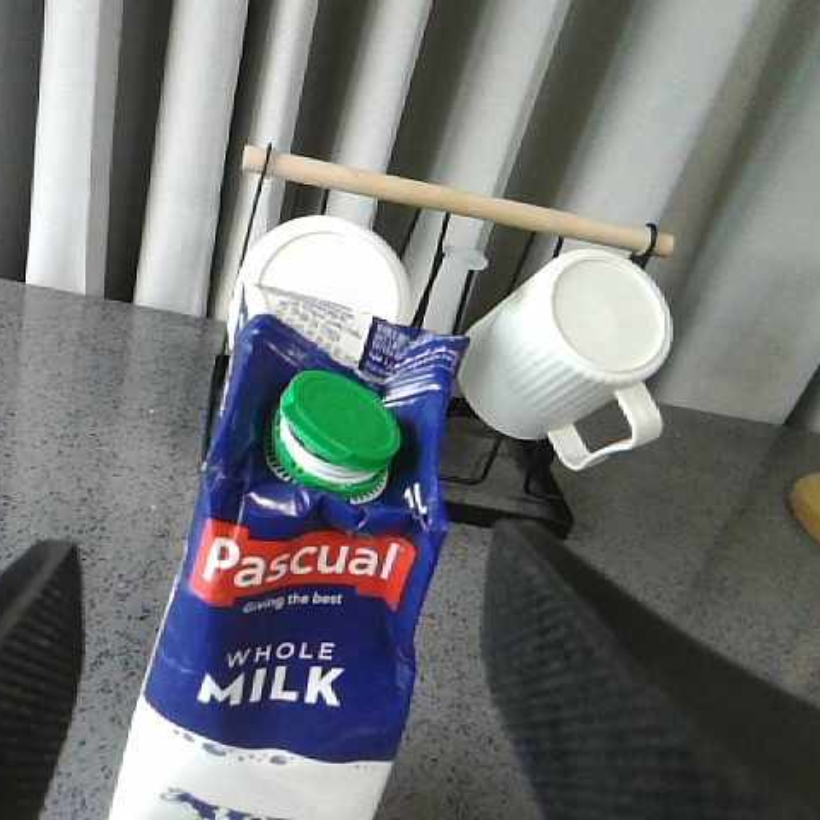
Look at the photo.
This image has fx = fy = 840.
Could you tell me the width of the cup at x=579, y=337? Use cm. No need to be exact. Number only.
11
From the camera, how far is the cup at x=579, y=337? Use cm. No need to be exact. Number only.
42
